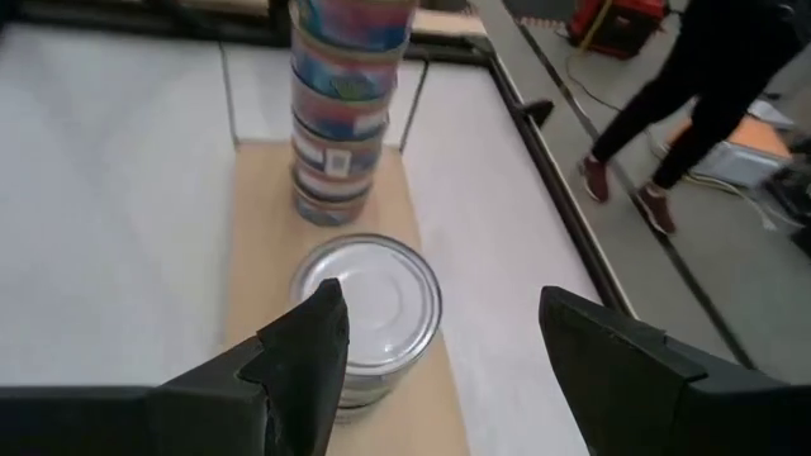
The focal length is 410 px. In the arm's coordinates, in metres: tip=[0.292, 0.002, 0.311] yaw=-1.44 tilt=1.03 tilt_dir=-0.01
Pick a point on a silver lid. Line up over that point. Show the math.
Silver lid: at (368, 298)
Going straight down, the gripper lands: below the image
Error right in the image ≈ -0.007 m
Error up in the image ≈ 0.060 m
Image right, in the arm's axes = (cos(yaw), sin(yaw)) = (cos(-1.44), sin(-1.44)) = (0.130, -0.991)
Image up, in the arm's axes = (-sin(yaw), cos(yaw)) = (0.991, 0.130)
Move = error right · image right + error up · image up = -0.007 · (0.130, -0.991) + 0.060 · (0.991, 0.130) = (0.059, 0.015) m
Goal = tip + move = (0.292, 0.002) + (0.059, 0.015) = (0.351, 0.017) m
Length of the move = √(0.059² + 0.015²) = 0.061 m
Lined up before the move (within 0.02 m)? 0.061 ≥ 0.02, so no
